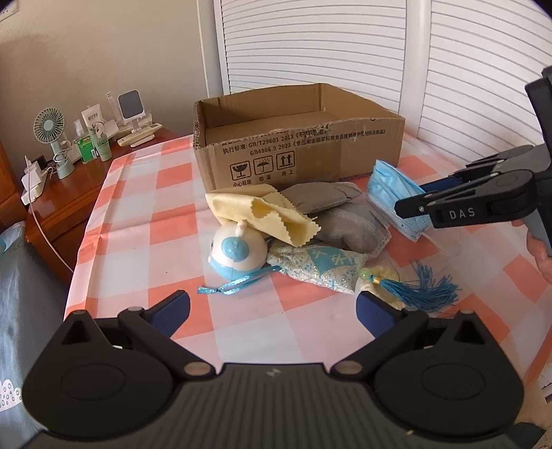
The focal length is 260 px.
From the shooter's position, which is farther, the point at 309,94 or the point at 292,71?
the point at 292,71

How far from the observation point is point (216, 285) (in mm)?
214

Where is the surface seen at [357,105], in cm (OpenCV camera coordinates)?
(13.7, -20.4, 36.4)

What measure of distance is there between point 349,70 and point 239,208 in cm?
55.3

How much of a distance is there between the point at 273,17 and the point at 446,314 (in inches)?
32.46

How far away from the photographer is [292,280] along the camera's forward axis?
8.36 inches

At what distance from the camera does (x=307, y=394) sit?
0.050 meters

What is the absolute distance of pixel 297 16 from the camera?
1.687 ft

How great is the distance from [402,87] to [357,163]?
284mm

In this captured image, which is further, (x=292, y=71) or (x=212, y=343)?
(x=292, y=71)

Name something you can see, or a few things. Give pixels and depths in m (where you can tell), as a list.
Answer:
- wooden nightstand [69,193]: 0.468 m
- blue tassel [424,287]: 0.191 m
- patterned sachet [317,266]: 0.187 m
- small fan [50,131]
- yellow cloth [262,214]: 0.179 m
- mask [390,193]: 0.219 m

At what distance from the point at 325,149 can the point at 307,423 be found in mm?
267

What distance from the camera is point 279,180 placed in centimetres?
28.1

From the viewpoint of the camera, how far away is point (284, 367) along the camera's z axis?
0.197ft

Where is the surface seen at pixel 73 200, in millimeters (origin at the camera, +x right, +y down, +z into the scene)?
(-446, -72, 445)

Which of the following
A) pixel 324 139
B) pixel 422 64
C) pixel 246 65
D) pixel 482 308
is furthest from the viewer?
pixel 246 65

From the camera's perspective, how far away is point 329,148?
0.270 m

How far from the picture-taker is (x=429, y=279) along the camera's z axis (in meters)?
0.198
